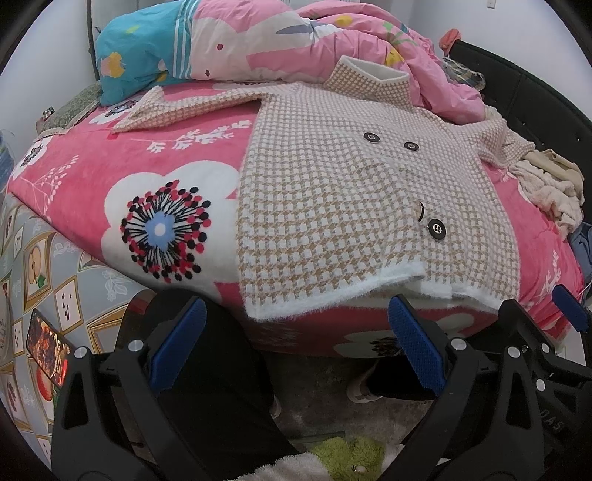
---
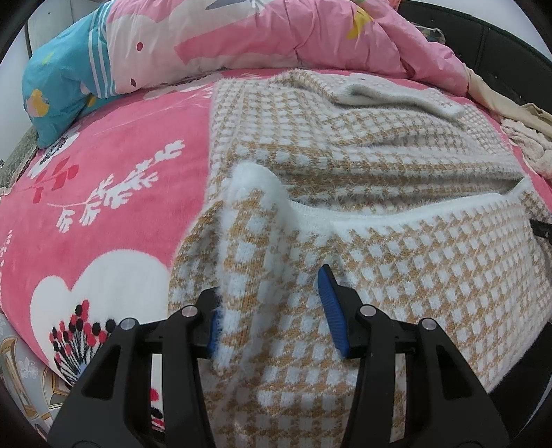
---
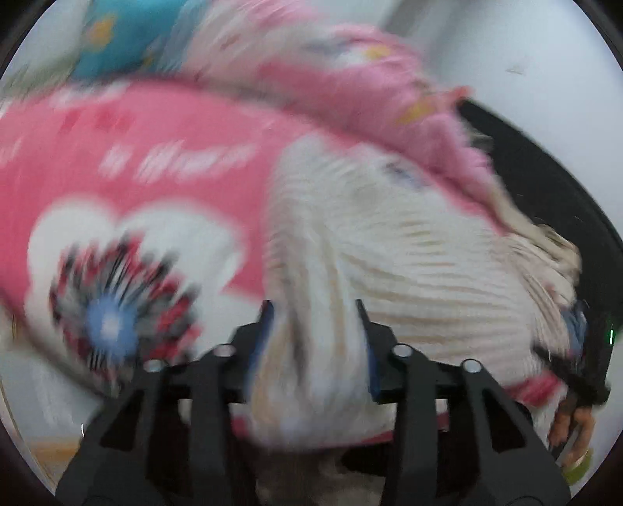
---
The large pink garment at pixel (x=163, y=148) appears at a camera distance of 25.1 cm.
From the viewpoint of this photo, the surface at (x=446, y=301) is 19.0 cm away.
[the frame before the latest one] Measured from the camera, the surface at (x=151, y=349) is 6.4 cm away.
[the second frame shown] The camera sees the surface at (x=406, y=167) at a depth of 13.1 cm.
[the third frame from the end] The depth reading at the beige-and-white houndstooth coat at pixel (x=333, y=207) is 22.0 cm.
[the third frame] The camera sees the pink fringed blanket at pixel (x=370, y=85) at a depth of 45.4 cm.
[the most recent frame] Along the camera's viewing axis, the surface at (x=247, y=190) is 25.5 cm out.
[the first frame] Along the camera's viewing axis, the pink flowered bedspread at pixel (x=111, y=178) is 23.9 cm out.
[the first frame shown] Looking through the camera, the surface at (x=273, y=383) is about 52.5 cm away.
